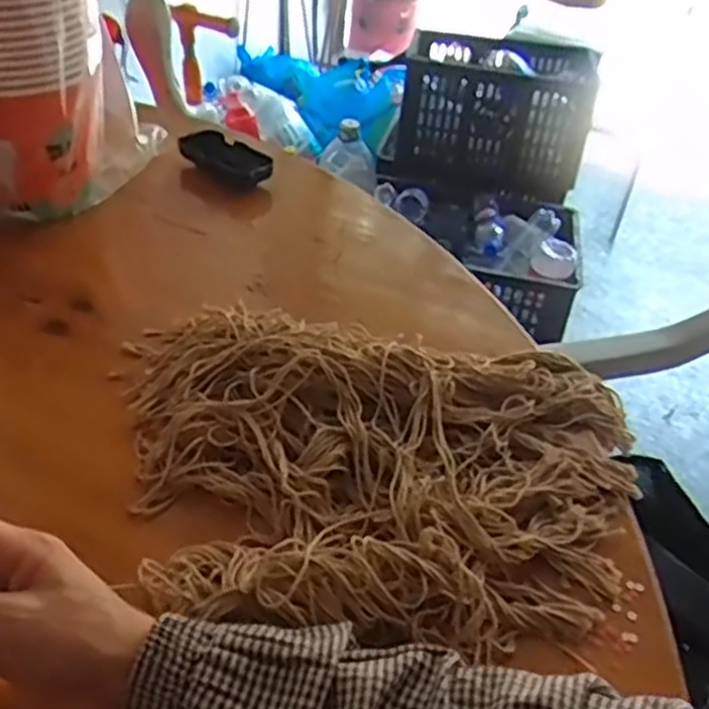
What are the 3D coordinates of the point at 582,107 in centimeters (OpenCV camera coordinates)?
(50.8, -55.0, 171.0)

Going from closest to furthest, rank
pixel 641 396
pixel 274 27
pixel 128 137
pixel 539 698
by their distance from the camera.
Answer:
pixel 539 698 < pixel 128 137 < pixel 641 396 < pixel 274 27

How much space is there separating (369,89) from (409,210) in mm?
599

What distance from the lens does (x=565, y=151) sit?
1761mm

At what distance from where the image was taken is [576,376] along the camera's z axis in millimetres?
586

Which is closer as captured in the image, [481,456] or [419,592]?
[419,592]

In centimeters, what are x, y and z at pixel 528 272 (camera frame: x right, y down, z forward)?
(36.1, -16.9, 159.6)

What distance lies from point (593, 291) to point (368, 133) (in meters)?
0.78

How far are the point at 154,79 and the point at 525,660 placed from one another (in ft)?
4.56

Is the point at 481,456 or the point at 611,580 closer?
the point at 611,580

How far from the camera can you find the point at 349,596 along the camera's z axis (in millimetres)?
415

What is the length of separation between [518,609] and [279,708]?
16.4 centimetres

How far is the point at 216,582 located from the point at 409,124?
151.8 centimetres

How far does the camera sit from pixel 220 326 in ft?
1.90

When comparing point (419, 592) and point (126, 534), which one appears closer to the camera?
point (419, 592)

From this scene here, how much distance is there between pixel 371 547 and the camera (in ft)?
1.40

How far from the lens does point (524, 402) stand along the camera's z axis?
53.9cm

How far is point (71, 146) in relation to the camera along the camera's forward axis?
677 mm

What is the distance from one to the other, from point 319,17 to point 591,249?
1306 mm

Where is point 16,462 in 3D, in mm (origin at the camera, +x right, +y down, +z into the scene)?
(-219, 70, 502)

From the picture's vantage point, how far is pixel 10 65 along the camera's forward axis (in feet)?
1.92

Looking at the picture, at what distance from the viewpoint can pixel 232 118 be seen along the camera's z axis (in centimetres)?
205.4

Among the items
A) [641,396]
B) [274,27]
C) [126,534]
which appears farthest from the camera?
[274,27]
